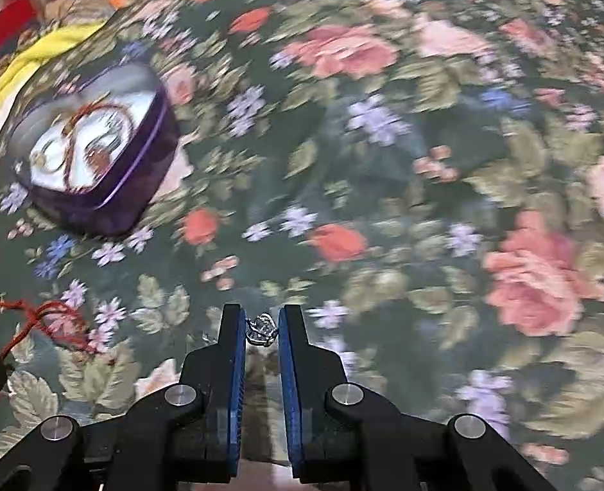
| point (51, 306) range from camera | 0.155 meters. |
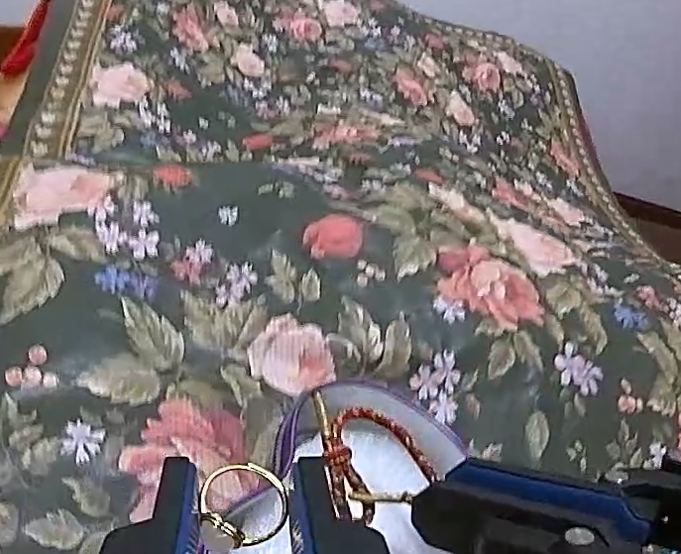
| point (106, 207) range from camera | 0.258 meters. |
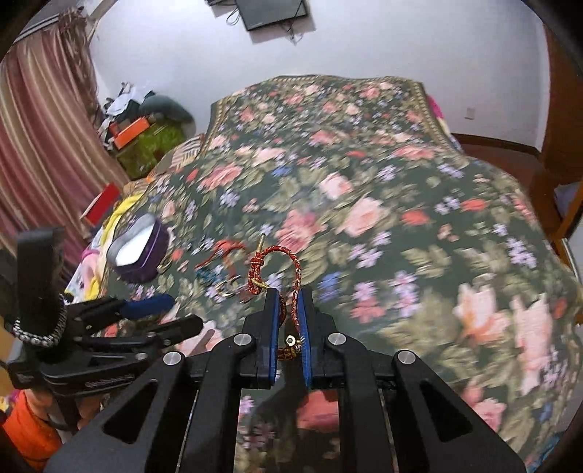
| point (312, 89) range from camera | 0.639 meters. |
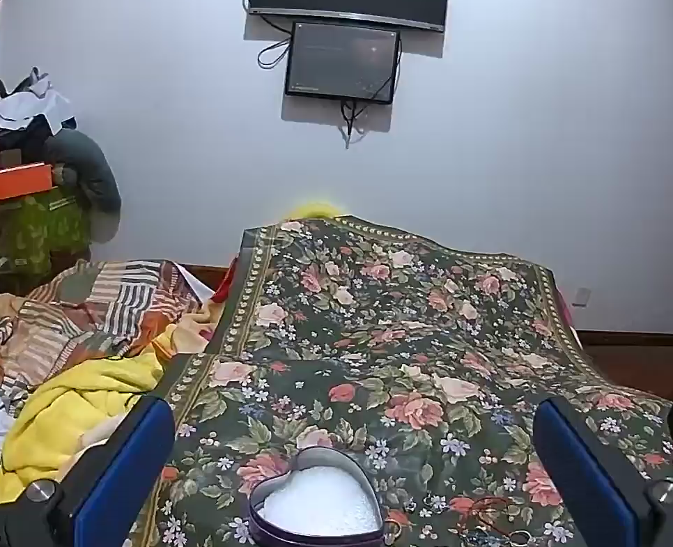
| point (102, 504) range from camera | 0.067 meters. |
